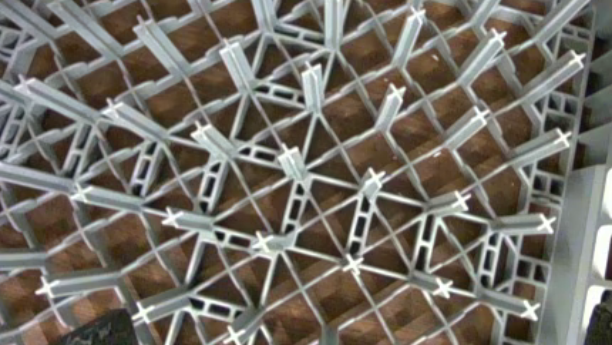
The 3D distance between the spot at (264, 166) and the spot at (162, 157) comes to 0.076 meters.
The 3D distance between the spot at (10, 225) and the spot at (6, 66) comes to 0.122 meters.
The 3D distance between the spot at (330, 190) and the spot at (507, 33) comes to 0.198 meters.
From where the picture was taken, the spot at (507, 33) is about 0.367 meters away.
